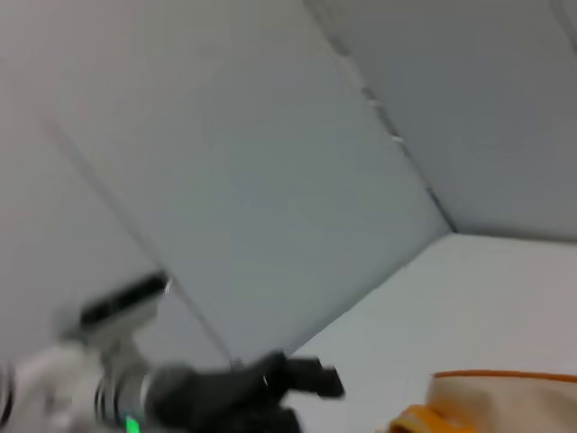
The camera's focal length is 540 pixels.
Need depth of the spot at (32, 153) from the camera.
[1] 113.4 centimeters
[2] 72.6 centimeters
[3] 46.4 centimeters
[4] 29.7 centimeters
[2] 72.6 centimeters
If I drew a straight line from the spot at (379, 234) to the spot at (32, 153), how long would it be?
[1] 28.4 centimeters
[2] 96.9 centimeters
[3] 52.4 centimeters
[3] 52.4 centimeters
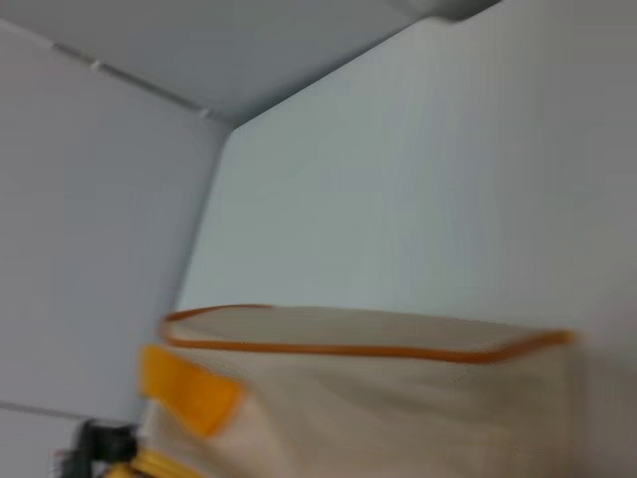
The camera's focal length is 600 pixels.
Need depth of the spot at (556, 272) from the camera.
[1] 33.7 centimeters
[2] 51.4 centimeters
[1] 33.7 centimeters
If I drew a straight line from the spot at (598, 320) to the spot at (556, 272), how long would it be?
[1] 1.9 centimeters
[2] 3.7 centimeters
[2] 3.7 centimeters
